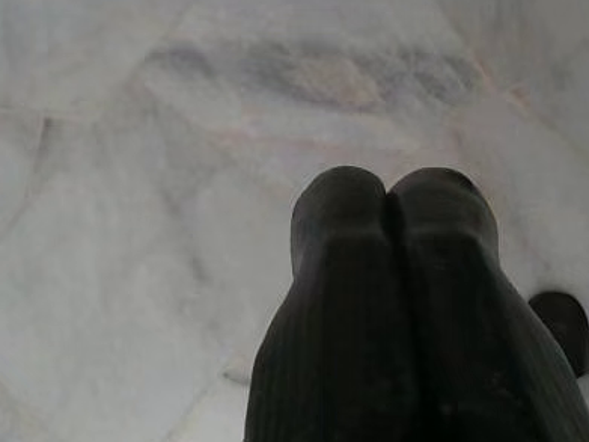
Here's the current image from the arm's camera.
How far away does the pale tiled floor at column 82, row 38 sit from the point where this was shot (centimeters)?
Approximately 73.6 centimeters
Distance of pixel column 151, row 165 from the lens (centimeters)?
Approximately 70.7 centimeters
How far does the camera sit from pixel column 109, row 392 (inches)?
Approximately 27.9 inches
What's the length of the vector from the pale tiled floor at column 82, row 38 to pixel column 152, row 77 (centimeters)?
Approximately 10.6 centimeters
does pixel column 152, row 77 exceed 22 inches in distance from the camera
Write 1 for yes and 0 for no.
1
